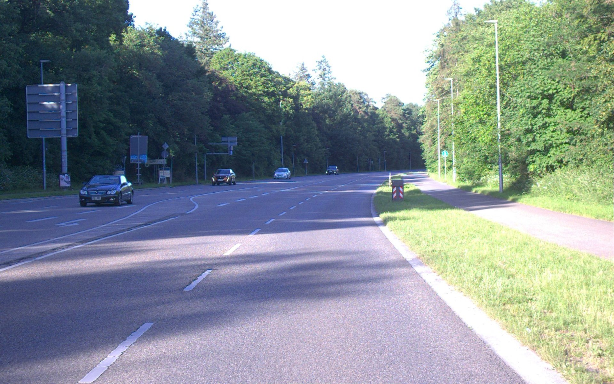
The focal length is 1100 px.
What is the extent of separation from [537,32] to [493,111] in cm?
818

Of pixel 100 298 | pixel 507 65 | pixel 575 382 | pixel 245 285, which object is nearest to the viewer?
pixel 575 382

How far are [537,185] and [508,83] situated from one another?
6.17 m

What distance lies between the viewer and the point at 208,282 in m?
15.4

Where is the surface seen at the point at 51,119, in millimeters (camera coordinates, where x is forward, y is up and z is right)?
(65695, 4106, -15167)

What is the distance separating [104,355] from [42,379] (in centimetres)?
119

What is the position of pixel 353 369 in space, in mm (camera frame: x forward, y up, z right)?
(8721, -1436, 385)

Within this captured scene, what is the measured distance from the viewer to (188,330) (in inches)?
425

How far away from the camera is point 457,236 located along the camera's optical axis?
24777 mm

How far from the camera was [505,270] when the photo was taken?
17327mm

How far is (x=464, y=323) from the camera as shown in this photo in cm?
1142

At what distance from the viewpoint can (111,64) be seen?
252 feet

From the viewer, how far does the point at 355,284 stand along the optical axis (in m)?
15.3

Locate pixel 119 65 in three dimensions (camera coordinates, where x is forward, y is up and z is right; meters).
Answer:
(76.76, 8.57, -13.03)

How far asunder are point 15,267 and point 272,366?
9.69m

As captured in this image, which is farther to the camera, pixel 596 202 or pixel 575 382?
pixel 596 202

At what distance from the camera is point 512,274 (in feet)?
53.0

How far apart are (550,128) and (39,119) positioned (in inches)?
1613

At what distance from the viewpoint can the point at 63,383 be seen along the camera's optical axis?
26.5ft

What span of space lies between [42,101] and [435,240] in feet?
152

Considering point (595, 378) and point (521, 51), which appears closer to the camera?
point (595, 378)

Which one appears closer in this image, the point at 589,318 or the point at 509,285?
the point at 589,318

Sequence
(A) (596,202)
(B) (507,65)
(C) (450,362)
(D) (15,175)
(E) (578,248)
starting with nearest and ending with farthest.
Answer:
(C) (450,362) → (E) (578,248) → (A) (596,202) → (B) (507,65) → (D) (15,175)
